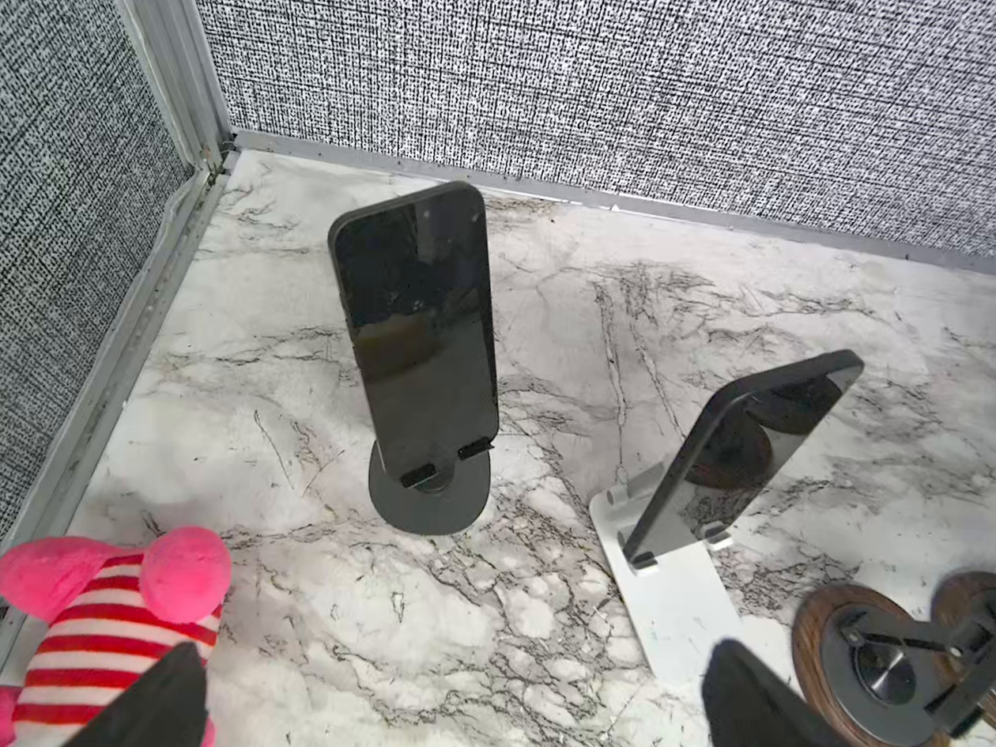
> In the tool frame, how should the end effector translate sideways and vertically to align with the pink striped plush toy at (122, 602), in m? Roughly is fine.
Left by 0.15 metres, then down by 0.12 metres
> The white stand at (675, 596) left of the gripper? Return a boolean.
False
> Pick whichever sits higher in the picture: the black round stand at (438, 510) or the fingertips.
The black round stand at (438, 510)
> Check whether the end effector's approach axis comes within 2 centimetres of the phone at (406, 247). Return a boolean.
False
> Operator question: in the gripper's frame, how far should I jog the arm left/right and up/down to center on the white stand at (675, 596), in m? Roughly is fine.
Right by 0.14 metres, then down by 0.18 metres
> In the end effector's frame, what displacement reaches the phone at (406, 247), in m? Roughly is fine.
Left by 0.02 metres, then up by 0.03 metres, then forward by 0.16 metres
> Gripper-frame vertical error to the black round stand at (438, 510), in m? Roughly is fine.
Down by 0.15 metres
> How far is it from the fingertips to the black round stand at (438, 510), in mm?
Approx. 257 millimetres
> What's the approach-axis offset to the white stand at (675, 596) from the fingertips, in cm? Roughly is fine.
Approx. 17 centimetres
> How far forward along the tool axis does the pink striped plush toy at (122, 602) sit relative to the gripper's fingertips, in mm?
Approx. 118 millimetres
